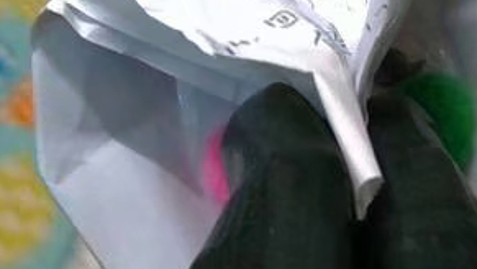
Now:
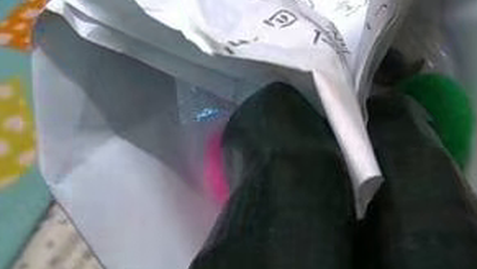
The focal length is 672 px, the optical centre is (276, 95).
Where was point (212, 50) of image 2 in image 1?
moved
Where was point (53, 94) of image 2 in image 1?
moved
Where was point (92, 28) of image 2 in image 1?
moved
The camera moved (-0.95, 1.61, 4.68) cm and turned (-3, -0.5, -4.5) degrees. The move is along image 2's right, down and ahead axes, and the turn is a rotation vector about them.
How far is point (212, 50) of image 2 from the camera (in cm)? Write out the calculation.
In image 1: it moved, so can't triangulate
Depth: about 9.8 cm
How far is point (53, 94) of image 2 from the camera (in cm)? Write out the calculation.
In image 1: it moved, so can't triangulate
Depth: about 11.6 cm
